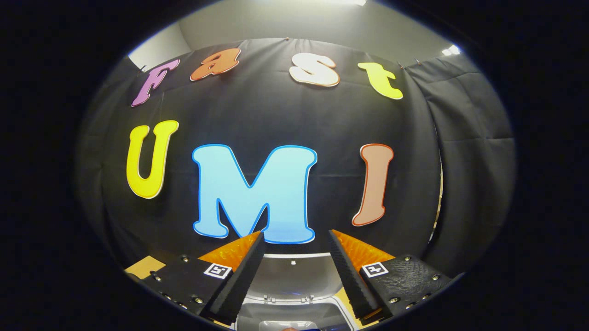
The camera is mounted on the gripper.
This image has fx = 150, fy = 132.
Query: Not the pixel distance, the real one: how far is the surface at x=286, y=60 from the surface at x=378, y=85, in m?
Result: Roughly 0.376 metres in a straight line.
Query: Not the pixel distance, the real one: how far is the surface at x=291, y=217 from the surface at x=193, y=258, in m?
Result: Roughly 0.296 metres in a straight line.
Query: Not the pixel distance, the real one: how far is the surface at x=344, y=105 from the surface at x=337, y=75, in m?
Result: Roughly 0.170 metres in a straight line.
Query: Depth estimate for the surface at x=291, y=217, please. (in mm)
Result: Close to 345 millimetres.
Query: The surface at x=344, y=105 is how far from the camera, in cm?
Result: Somewhere near 39.9 centimetres.
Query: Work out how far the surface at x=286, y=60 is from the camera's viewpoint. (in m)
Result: Looks like 0.397 metres.
